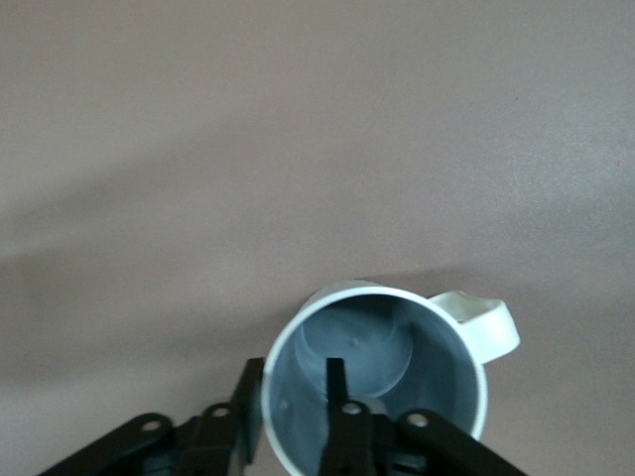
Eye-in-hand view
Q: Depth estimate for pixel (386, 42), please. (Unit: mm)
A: 241 mm from the camera.
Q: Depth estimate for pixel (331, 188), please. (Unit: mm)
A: 245 mm from the camera.
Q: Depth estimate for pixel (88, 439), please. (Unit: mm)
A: 266 mm from the camera.
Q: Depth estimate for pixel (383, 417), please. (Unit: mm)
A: 121 mm from the camera.
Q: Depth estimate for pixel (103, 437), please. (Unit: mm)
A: 104 mm from the camera.
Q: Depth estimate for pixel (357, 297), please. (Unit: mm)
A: 224 mm from the camera.
